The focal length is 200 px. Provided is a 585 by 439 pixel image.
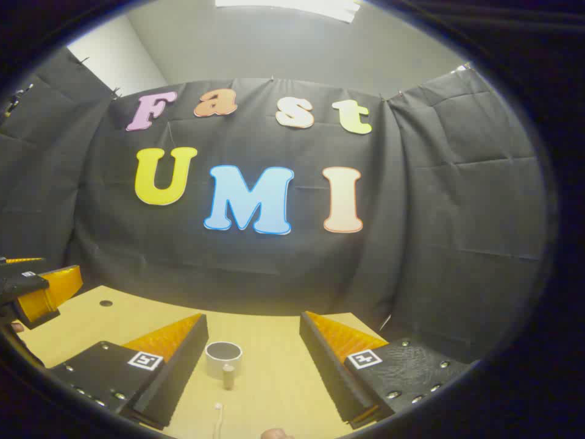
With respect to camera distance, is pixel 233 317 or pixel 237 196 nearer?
pixel 233 317

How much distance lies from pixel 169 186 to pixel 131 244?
36.0cm

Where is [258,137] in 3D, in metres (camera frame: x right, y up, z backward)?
(-0.138, 0.421, -0.809)

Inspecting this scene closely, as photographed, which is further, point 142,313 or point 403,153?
point 403,153

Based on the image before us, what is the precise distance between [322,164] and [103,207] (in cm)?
109.8

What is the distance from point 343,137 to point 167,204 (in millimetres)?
896

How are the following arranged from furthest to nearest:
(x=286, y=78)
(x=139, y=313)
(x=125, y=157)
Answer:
1. (x=286, y=78)
2. (x=125, y=157)
3. (x=139, y=313)

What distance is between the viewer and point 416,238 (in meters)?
0.739

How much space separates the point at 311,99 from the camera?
879 millimetres

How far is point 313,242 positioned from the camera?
79.3cm

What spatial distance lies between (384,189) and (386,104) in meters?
0.639

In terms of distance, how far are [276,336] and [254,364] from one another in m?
0.160

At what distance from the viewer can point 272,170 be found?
0.799 m

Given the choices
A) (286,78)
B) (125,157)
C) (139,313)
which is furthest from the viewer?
(286,78)

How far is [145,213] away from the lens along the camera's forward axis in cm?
70.4

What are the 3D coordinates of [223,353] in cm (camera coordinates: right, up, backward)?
(-14.1, -35.6, -33.5)

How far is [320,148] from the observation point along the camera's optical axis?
2.768 feet

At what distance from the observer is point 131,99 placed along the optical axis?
68.1 cm

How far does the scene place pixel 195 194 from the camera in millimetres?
752

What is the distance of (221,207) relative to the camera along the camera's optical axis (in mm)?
763

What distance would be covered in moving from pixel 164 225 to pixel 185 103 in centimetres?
76.0

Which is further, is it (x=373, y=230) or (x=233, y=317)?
(x=373, y=230)

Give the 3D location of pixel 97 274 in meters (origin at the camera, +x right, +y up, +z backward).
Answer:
(-0.937, -0.307, -0.560)
